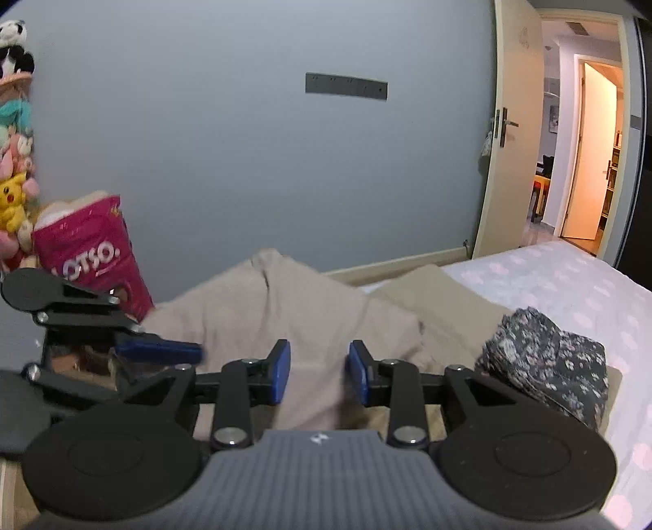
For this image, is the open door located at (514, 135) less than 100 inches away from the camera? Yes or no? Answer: Yes
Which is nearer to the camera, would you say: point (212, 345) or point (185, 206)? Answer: Point (212, 345)
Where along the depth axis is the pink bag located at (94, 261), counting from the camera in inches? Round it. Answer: 33 inches
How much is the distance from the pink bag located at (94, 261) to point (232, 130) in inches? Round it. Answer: 28 inches
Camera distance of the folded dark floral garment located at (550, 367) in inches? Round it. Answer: 13 inches
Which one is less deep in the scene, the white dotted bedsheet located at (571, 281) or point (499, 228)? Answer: The white dotted bedsheet located at (571, 281)
